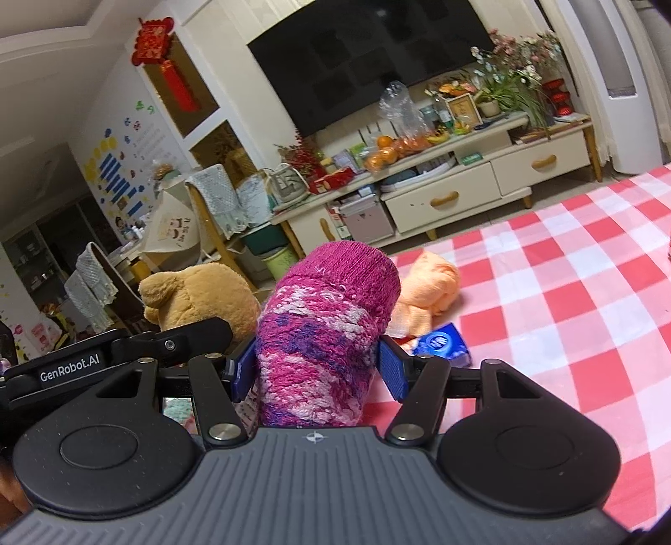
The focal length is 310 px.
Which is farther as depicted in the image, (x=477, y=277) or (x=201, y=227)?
(x=201, y=227)

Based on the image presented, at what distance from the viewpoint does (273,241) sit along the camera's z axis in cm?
172.5

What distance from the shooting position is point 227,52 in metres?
1.47

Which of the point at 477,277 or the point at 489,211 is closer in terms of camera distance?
the point at 477,277

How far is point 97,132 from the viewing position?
2075 millimetres

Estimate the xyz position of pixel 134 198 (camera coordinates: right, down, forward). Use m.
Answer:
(-1.598, -0.562, 2.306)

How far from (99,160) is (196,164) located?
1.28 meters

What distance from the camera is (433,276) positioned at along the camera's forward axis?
0.26 m

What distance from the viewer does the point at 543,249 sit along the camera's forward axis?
0.28m

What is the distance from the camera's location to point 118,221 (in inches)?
99.77

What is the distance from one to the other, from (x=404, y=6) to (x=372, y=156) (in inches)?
31.81

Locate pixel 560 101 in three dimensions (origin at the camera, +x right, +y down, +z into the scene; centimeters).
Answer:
(112.4, -75.8, 96.8)

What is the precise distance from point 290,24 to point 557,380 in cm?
174.2

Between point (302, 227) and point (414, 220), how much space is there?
55.4 centimetres

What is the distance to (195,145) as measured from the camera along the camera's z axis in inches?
72.63

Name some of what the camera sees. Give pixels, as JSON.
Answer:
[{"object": "pink sock", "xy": [323, 336]}]

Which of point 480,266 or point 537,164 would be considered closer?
point 480,266

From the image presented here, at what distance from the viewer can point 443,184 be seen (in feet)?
3.95
